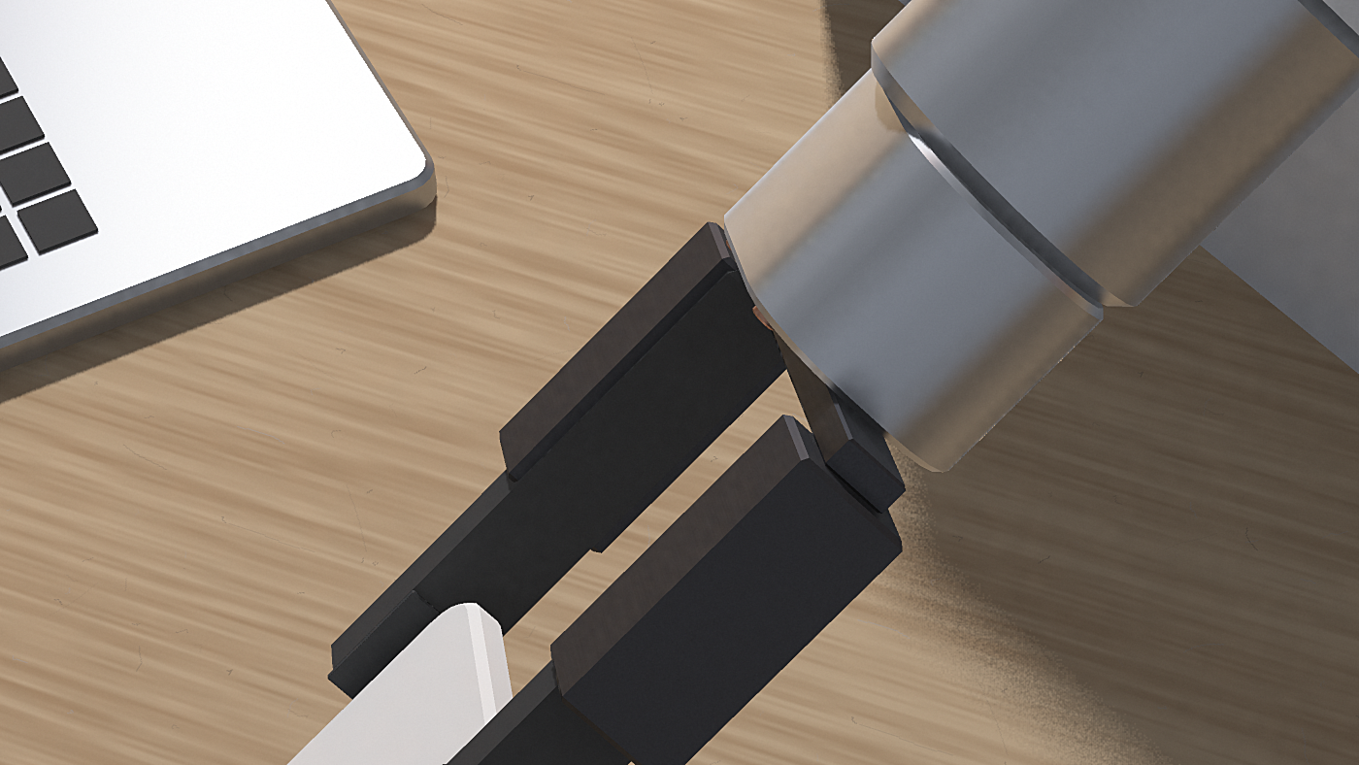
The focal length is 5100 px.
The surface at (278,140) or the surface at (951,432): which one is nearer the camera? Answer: The surface at (951,432)
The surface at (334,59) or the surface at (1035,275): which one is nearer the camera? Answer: The surface at (1035,275)
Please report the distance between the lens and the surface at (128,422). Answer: 4.1 feet
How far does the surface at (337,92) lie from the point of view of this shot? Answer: 4.3 feet
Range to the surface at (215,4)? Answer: 4.4 feet
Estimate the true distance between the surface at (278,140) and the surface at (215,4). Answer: 0.2 feet
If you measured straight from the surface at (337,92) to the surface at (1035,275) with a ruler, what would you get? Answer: 1.8 feet
